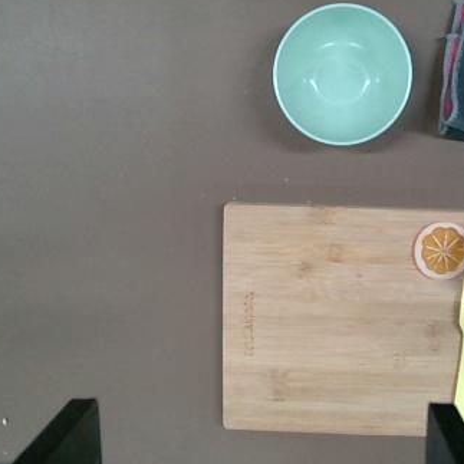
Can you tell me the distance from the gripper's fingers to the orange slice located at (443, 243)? The gap is 40.6cm.
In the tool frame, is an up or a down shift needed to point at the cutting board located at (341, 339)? Shift down.
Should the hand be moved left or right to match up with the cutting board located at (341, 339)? Right, I think.
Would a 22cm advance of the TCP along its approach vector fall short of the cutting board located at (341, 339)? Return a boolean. true
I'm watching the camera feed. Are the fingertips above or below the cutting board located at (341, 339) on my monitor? In the frame, the fingertips are below the cutting board located at (341, 339).
